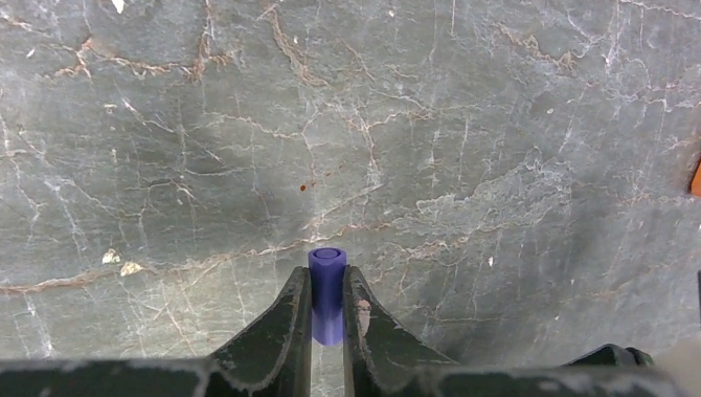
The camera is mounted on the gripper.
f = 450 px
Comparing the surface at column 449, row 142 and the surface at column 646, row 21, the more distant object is the surface at column 646, row 21.
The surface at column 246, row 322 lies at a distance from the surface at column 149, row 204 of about 5.9 cm.
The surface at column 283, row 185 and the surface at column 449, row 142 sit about 7.3 cm from each other.
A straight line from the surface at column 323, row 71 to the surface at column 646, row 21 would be 16.6 cm long.
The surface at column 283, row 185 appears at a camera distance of 16.0 cm.
